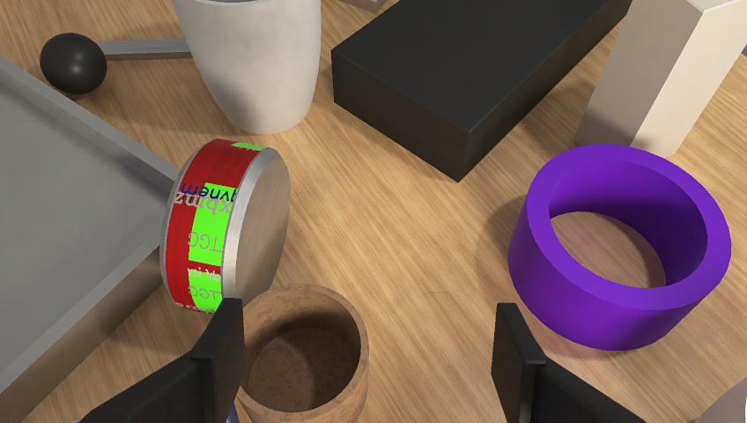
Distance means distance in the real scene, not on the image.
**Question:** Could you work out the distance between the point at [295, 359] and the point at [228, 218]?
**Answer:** 3.3 inches

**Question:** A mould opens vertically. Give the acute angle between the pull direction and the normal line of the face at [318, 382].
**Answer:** 0 deg

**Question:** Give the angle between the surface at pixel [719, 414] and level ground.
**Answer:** 88 deg

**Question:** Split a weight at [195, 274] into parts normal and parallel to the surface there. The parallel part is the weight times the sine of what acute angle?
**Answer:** 61 deg

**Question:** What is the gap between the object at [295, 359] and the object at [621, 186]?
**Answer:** 3.6 inches

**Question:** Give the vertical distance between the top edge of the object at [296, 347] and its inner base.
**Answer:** 1.6 inches

